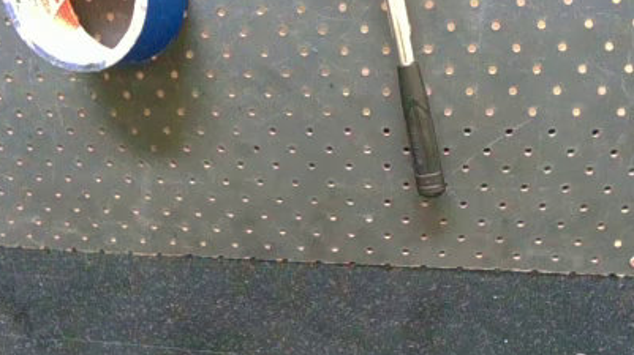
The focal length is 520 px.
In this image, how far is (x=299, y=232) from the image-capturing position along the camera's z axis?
380 mm

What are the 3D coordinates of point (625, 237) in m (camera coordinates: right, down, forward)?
(0.201, 0.039, 0.326)

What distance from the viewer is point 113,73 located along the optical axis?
1.189ft

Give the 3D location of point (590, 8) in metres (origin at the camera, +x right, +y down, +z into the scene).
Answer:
(0.150, -0.093, 0.281)

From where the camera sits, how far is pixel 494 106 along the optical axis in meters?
0.313

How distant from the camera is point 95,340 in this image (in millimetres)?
336

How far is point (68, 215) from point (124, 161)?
76 millimetres

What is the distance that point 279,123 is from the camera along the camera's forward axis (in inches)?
13.78

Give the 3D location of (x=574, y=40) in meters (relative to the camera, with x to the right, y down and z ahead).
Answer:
(0.145, -0.077, 0.289)

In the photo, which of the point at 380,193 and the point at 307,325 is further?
the point at 380,193

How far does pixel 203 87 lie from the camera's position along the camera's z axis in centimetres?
35.2

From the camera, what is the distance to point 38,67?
0.373 metres

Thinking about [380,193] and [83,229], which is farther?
[83,229]

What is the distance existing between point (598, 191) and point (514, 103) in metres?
0.080

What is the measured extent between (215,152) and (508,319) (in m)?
0.225

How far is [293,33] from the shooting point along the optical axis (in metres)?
0.324

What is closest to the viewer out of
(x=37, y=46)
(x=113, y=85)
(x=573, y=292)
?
(x=37, y=46)

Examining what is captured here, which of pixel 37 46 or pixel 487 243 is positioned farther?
pixel 487 243

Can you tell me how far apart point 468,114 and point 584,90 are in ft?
0.219

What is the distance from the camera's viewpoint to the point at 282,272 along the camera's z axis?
1.253ft

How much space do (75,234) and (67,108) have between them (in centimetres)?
10.8

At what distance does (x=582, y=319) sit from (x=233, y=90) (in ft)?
0.873

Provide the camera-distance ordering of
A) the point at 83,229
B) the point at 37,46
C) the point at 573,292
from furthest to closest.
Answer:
the point at 83,229, the point at 573,292, the point at 37,46
